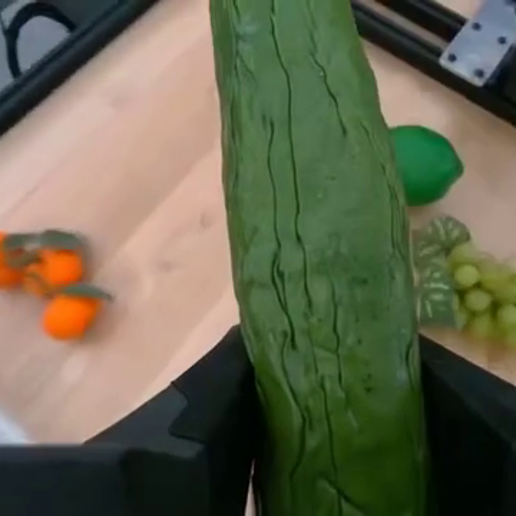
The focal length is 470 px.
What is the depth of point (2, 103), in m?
0.412
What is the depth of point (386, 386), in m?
0.077
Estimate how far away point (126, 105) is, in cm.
43.7
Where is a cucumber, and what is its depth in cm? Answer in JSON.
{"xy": [318, 244], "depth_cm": 8.0}
